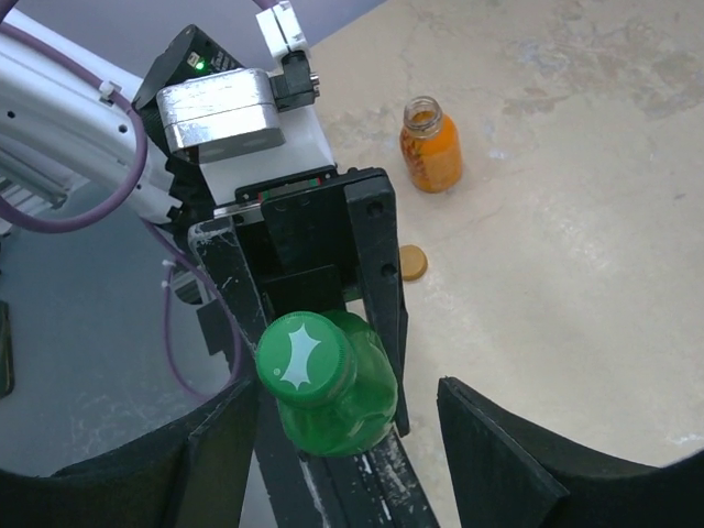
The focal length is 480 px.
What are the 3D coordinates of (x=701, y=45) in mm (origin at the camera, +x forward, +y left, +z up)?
(538, -398, 249)

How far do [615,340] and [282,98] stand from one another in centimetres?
41.3

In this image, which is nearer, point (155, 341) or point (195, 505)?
point (195, 505)

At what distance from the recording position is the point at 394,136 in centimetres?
61.9

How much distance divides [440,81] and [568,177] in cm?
21.4

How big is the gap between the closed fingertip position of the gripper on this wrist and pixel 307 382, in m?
0.013

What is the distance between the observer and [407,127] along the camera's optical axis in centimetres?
48.7

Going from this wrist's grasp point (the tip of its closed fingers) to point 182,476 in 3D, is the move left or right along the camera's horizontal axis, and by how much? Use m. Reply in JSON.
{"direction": "left", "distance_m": 0.026}

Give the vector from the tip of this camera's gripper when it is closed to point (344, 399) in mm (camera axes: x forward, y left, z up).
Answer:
(34, 1, -14)

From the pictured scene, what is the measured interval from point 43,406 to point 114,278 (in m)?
0.189

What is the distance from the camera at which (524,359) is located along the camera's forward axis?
0.474 m

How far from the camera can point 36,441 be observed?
23.95 inches

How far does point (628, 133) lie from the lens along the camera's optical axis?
0.526m

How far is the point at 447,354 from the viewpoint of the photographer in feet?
1.639

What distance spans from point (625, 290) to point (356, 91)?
42.4cm

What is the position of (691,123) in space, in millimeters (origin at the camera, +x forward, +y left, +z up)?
(509, -366, 151)

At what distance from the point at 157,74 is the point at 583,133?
0.465 metres

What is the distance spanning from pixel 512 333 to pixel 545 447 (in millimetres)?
428

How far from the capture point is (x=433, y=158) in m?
0.507

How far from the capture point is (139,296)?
2.114ft

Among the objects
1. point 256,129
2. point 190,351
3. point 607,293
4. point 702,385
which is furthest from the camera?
point 190,351

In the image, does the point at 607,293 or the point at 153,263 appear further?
the point at 153,263

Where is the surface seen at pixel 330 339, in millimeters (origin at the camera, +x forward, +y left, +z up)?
(151, 7, -24)

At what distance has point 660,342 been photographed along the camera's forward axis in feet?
1.451

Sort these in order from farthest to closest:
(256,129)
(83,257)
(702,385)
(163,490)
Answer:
(83,257), (702,385), (256,129), (163,490)

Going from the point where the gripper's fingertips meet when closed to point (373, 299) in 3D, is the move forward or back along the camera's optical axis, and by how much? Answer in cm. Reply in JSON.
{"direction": "forward", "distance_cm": 8.5}
